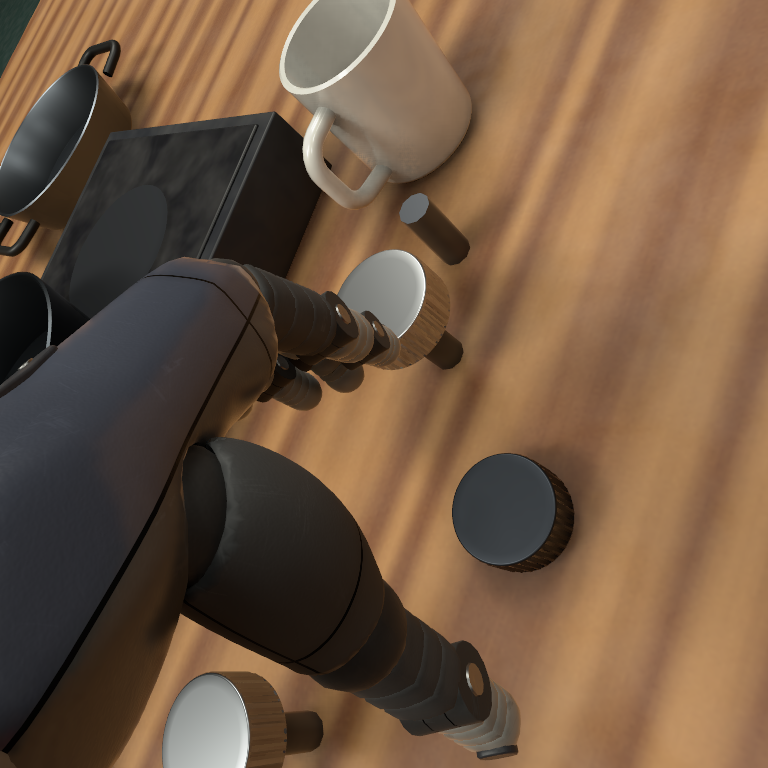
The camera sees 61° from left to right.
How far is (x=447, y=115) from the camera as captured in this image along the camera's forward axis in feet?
1.23

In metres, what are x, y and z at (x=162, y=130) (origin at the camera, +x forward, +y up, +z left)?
(0.497, 0.194, 0.169)

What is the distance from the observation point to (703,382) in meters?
0.27

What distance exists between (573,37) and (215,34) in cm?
41.1

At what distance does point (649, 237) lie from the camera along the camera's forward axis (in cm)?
30.3

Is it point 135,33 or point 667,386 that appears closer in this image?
point 667,386

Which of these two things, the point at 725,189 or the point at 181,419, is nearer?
the point at 181,419

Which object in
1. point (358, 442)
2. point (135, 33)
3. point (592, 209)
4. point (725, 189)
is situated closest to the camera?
point (725, 189)

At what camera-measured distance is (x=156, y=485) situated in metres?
0.09

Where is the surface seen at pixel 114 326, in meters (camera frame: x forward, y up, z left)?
(0.108, 0.010, 0.045)

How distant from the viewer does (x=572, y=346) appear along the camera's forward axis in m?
0.31

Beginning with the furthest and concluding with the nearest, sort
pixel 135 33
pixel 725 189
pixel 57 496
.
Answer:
pixel 135 33
pixel 725 189
pixel 57 496

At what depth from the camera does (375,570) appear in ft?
0.39

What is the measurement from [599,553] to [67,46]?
38.39 inches

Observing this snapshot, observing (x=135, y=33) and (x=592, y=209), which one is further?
(x=135, y=33)

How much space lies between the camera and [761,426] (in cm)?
25.0

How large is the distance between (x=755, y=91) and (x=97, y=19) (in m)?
0.86

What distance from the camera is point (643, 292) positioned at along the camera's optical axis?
0.969ft

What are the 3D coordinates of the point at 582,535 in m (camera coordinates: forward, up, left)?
(0.274, -0.064, -0.084)

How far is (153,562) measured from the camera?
0.264 ft

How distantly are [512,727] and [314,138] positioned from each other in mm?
296

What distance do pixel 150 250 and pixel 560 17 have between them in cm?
29.5

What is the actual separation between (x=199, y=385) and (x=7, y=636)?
4.7 cm
